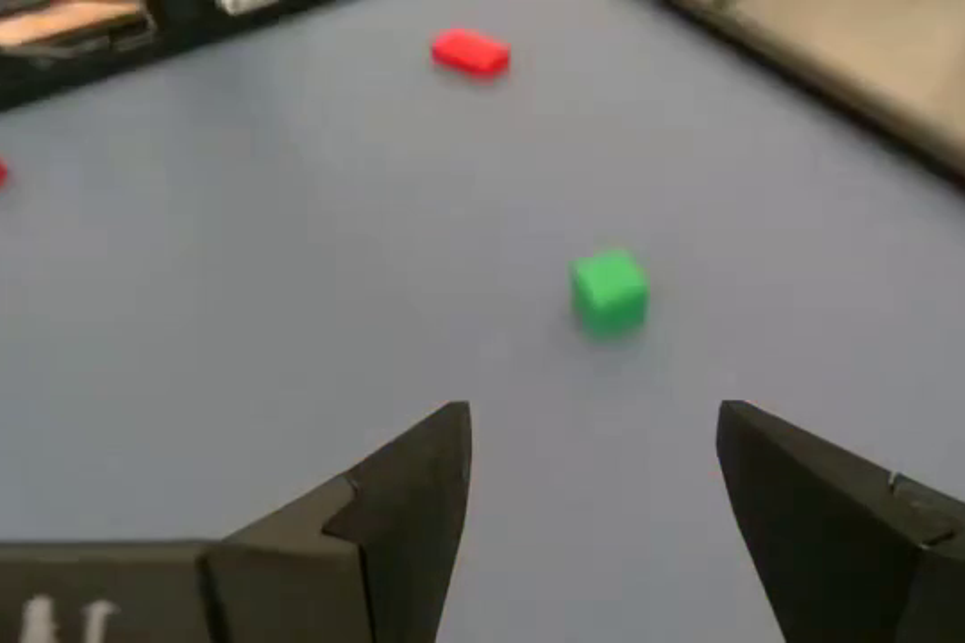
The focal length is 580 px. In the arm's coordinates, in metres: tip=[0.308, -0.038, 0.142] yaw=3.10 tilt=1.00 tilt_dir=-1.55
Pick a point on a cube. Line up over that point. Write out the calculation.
Cube: pixel (610, 292)
Spot straight below the gripper: (600, 595)
Offset right in the image ≈ 0.012 m
Offset up in the image ≈ 0.136 m
Image right, in the arm's axes = (cos(yaw), sin(yaw)) = (cos(3.10), sin(3.10)) = (-0.999, 0.042)
Image up, in the arm's axes = (-sin(yaw), cos(yaw)) = (-0.042, -0.999)
Move = offset right × image right + offset up × image up = 0.012 × (-0.999, 0.042) + 0.136 × (-0.042, -0.999) = (-0.018, -0.135) m
New position = tip + move = (0.308, -0.038) + (-0.018, -0.135) = (0.290, -0.173) m
Length of the move = √((-0.018)² + (-0.135)²) = 0.136 m
Lined up already (within 0.02 m)? 0.136 ≥ 0.02, so no
